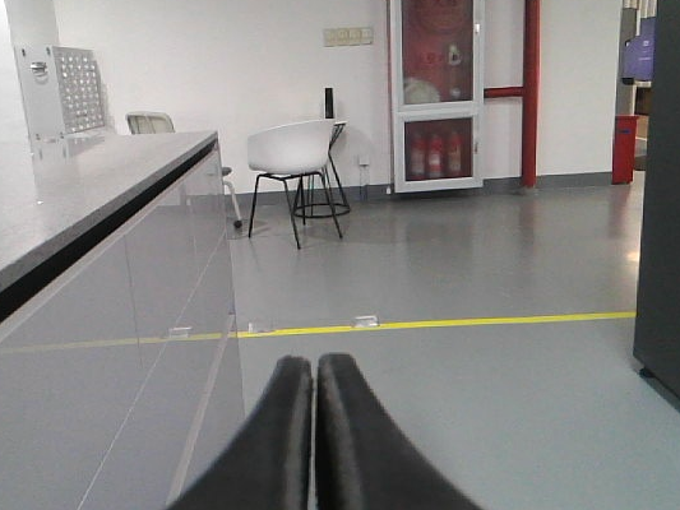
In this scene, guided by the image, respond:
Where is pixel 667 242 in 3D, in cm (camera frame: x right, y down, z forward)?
(98.8, -3.8, 196.3)

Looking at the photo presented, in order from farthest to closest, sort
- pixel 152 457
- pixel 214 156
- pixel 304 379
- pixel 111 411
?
1. pixel 214 156
2. pixel 152 457
3. pixel 111 411
4. pixel 304 379

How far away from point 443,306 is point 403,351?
19.89 inches

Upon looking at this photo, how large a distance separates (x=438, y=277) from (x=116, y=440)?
2710mm

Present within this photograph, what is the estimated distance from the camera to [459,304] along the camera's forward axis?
293.2 cm

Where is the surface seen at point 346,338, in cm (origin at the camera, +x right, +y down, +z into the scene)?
(2.6, 34.8, 263.5)

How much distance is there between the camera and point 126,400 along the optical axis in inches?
28.47

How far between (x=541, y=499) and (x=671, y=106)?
3.846 ft

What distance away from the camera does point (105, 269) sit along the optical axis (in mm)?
678

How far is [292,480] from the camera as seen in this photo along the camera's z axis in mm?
77

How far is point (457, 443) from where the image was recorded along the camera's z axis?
6.138 feet

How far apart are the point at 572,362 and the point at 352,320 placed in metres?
0.93

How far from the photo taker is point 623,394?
210.4 centimetres

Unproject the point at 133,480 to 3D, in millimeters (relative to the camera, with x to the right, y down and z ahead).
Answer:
(-240, 261, 734)

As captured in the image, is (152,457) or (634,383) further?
(634,383)

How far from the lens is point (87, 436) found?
60.8 centimetres

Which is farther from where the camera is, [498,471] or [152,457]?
[498,471]

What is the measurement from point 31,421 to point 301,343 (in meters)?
2.08

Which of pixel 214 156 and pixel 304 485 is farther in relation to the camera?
pixel 214 156

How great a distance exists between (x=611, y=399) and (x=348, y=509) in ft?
7.28

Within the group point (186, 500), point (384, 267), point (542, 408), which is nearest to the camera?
point (186, 500)

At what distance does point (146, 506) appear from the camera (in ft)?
2.56

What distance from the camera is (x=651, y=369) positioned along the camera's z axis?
7.018 feet
